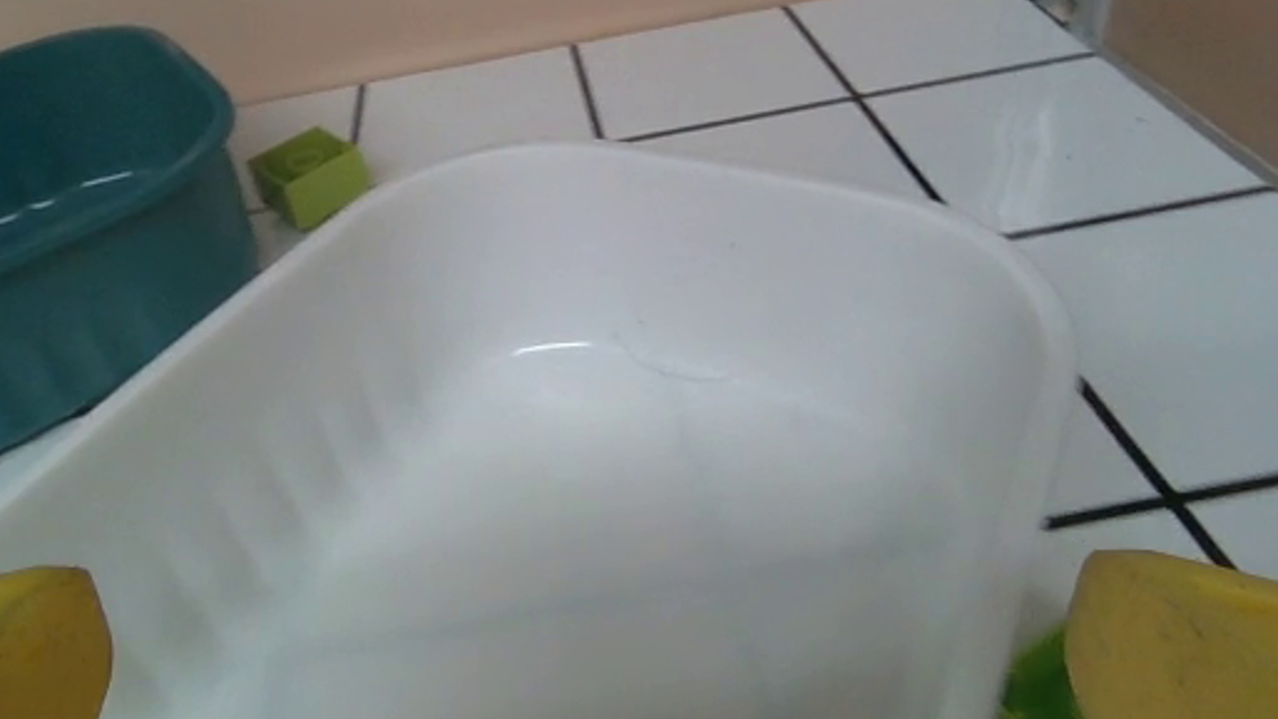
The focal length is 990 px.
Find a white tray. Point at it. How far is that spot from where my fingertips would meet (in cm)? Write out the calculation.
Where the fingertips would meet: at (580, 614), depth ≈ 9.3 cm
White tray: at (595, 501), depth ≈ 24.0 cm
Forward = object depth - fingertip depth = 24.0 - 9.3 = 14.7 cm
Right of the fingertips ≈ 0.7 cm
Down from the fingertips ≈ 2.6 cm
Total distance = sqrt(forward^2 + right^2 + down^2) = sqrt(14.7^2 + 0.7^2 + 2.6^2) = 14.9 cm
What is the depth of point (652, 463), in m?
0.247
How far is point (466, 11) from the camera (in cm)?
48.1
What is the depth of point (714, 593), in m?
0.214
